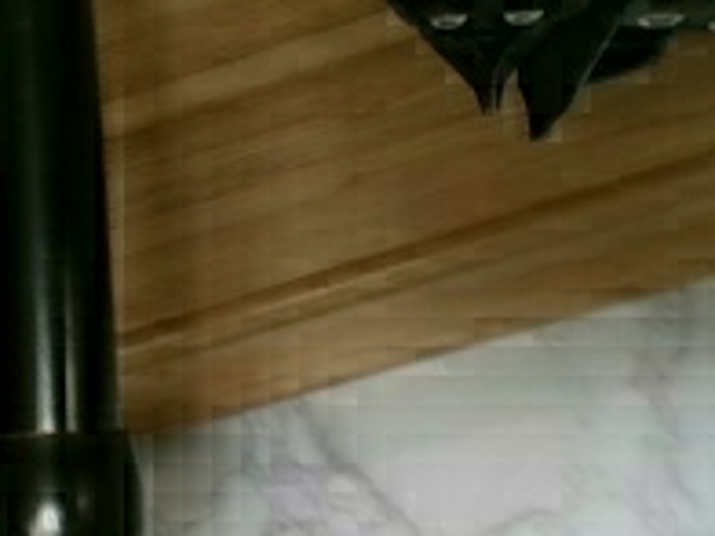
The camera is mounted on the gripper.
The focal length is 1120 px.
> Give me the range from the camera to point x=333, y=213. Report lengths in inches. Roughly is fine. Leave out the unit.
10
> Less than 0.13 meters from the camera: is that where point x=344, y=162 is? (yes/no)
no
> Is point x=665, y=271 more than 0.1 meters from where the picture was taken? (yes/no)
yes
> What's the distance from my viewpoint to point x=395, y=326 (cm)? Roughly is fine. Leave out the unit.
26
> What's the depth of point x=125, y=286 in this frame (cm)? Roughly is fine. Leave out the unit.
27
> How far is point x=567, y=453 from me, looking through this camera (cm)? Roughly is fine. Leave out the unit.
26
